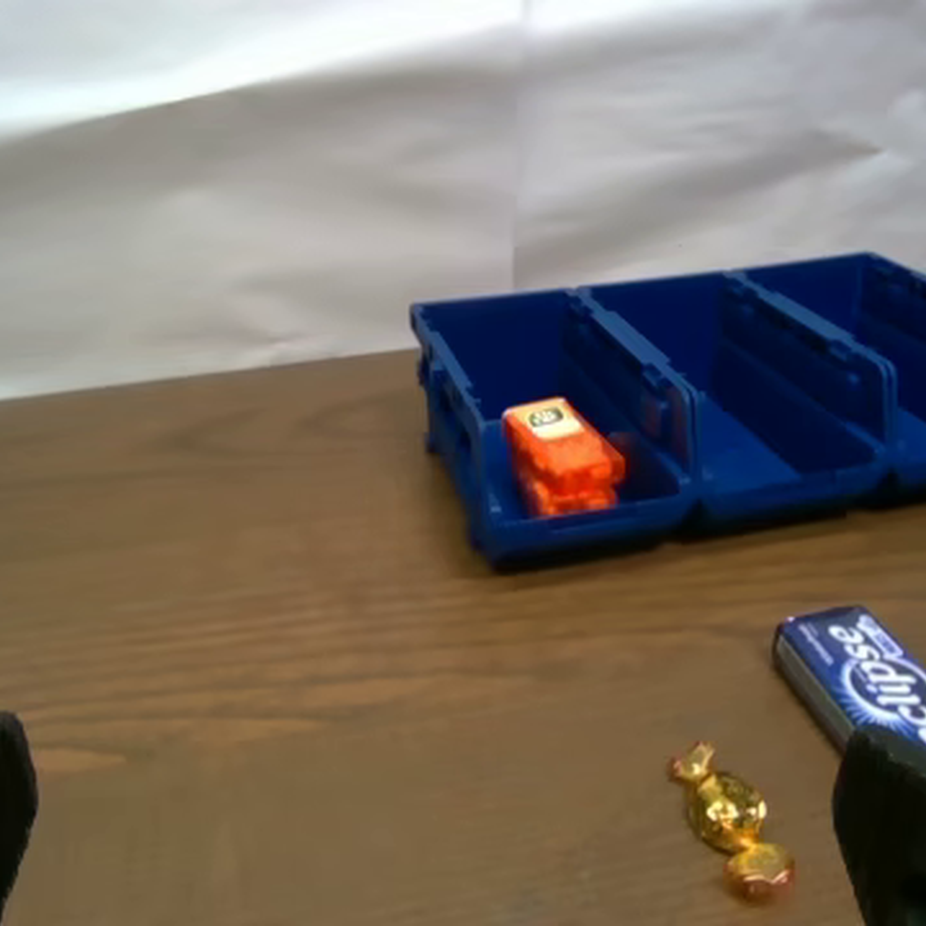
> In the picture from the camera on the wrist, what's the up/down difference between the gold candy near <724, 798> and the gripper's direction line?
14.6 centimetres down
> How far should you strafe to line up with the orange candy near <569, 464>?
5.4 centimetres to the right
> left or right to line up w/ the blue three-compartment tray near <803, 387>?
right
> Estimate how far the blue pack near <860, 682> sits to the left or right of the gripper tips.
14.8 centimetres to the right
> Align with the gold candy near <724, 798>: left or right?
right
> What advance is still needed to bring the fingertips level with the orange candy near <569, 464>?
28.8 centimetres
